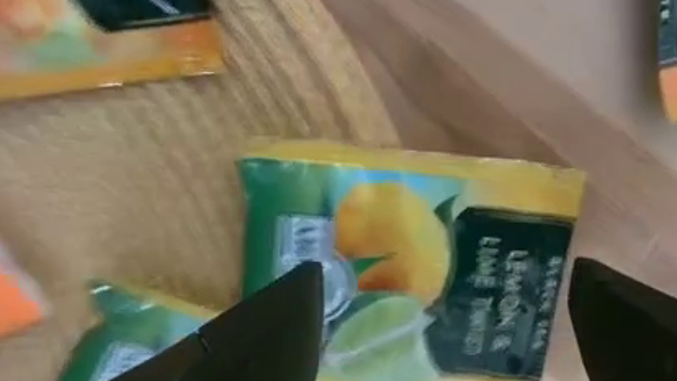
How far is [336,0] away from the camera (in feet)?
0.38

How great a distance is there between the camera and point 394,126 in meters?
0.12

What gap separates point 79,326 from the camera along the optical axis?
0.473ft

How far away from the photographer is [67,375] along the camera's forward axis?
139mm

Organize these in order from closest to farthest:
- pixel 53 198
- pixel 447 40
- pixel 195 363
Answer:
pixel 195 363
pixel 447 40
pixel 53 198

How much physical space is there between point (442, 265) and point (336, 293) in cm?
2.5

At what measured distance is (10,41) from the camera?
0.402ft

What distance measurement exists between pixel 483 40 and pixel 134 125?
81mm

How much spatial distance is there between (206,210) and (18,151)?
4.5cm

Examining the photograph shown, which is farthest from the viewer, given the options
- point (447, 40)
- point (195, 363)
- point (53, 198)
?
point (53, 198)

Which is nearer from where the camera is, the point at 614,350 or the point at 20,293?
the point at 614,350

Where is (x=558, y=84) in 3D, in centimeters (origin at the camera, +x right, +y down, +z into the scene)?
(4.9, -2.4, 11.3)

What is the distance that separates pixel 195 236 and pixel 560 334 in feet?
0.31

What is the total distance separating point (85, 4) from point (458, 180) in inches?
3.41

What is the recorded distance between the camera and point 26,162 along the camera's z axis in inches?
5.31

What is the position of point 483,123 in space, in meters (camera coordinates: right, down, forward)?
(0.033, -0.015, 0.118)

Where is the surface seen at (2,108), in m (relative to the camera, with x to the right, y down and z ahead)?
(-0.076, -0.019, 0.132)

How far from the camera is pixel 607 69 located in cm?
11.1

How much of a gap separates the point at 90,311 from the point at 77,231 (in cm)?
2.1

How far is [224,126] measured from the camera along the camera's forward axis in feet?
0.41

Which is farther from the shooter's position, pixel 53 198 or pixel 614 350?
pixel 53 198

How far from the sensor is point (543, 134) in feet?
0.38

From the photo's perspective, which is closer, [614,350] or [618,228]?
[614,350]
